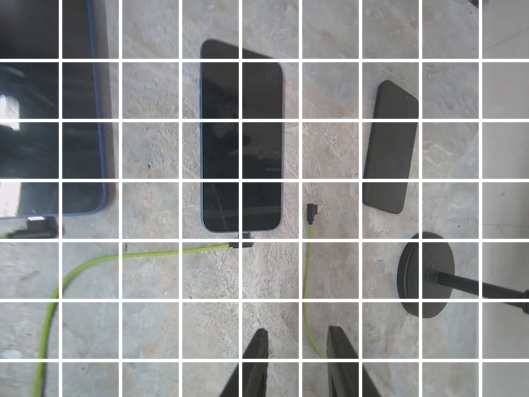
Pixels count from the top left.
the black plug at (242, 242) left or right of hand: left
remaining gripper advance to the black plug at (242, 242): 11 cm
